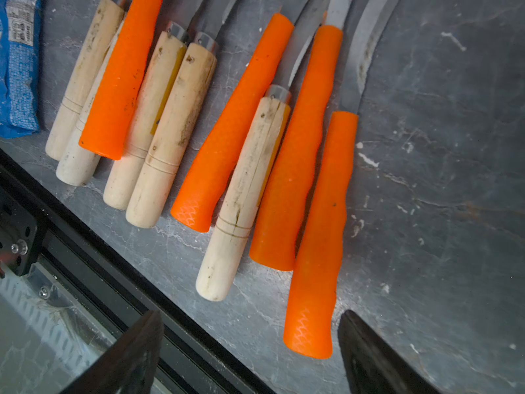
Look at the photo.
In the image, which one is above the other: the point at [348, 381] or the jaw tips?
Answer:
the jaw tips
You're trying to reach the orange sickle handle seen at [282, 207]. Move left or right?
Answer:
right
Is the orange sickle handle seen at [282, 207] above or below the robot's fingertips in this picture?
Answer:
above
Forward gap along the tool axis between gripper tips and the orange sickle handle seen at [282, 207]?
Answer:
approx. 6 cm
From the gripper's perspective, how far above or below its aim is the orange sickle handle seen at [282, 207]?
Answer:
up: 2 cm
